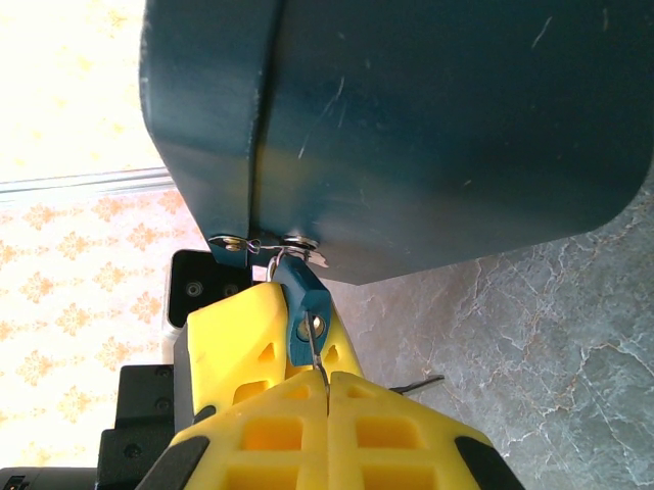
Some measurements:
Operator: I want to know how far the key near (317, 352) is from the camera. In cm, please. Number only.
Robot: 11.4
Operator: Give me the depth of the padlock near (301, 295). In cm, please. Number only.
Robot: 11.0
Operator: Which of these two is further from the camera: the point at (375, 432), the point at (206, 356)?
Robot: point at (206, 356)
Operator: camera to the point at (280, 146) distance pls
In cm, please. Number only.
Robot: 6.1
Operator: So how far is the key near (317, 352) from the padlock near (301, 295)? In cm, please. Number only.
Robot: 1.8
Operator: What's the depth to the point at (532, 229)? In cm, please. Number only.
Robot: 7.4
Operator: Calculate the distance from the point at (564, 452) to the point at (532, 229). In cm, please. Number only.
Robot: 11.6
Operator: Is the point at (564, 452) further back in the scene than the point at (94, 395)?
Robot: No.
